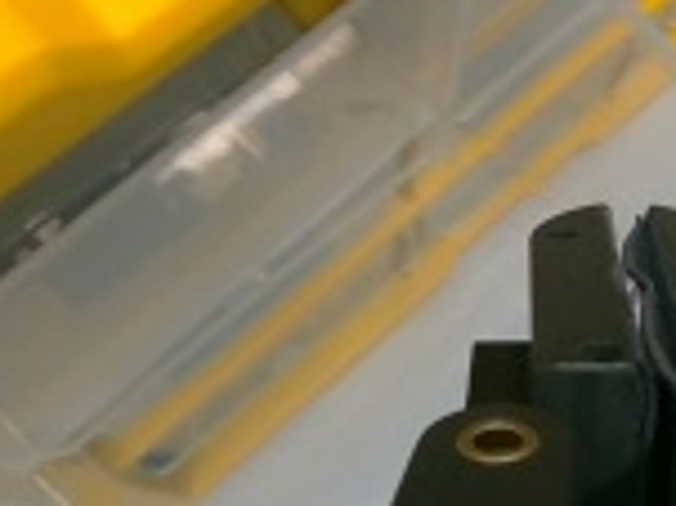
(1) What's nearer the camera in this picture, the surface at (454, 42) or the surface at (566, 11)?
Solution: the surface at (566, 11)
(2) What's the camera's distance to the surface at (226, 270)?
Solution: 7.8 in
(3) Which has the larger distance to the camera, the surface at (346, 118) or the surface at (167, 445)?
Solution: the surface at (167, 445)
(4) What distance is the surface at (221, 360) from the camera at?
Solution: 11.6 in
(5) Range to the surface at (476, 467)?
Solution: 2.9 in
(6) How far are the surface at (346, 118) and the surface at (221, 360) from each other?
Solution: 5.1 in
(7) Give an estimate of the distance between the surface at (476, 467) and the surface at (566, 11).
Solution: 4.2 in
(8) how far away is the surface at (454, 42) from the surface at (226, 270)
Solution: 2.4 in
